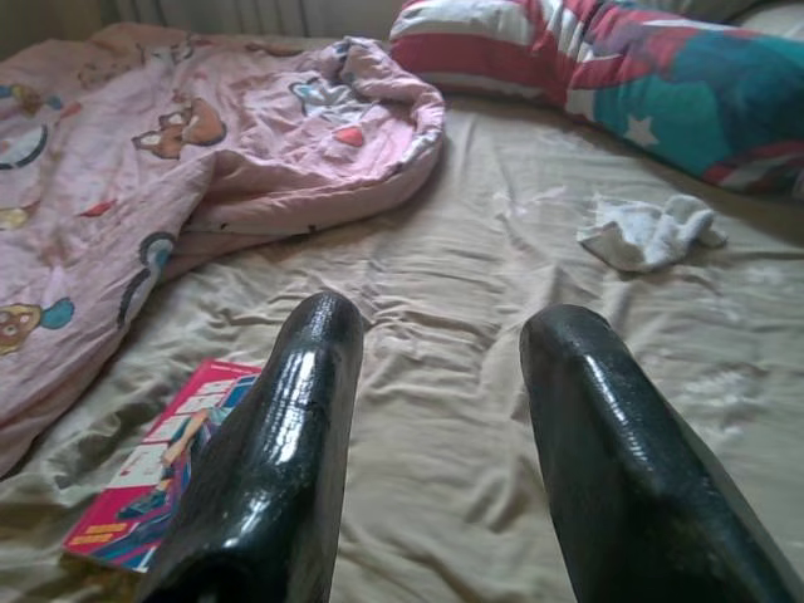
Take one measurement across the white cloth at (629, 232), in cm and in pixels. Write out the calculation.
Physical span ≈ 19.8 cm
Edge pixels: (577, 232), (724, 234)
Span in pixels = √((724 - 577)² + (234 - 232)²) = 147 px
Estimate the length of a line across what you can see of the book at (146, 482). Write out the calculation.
Physical span ≈ 21.3 cm
Edge pixels: (101, 563), (217, 360)
Span in pixels = √((217 - 101)² + (563 - 360)²) = 234 px
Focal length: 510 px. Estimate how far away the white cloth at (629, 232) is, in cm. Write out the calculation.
Distance = focal length × physical span / span in pixels = 510 × 19.8 / 147 = 68.7 cm
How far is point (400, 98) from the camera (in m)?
1.006
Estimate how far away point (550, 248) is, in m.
0.697
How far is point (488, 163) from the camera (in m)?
0.867
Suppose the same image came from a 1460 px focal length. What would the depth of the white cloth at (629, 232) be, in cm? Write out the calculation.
Distance = focal length × physical span / span in pixels = 1460 × 19.8 / 147 = 196.7 cm
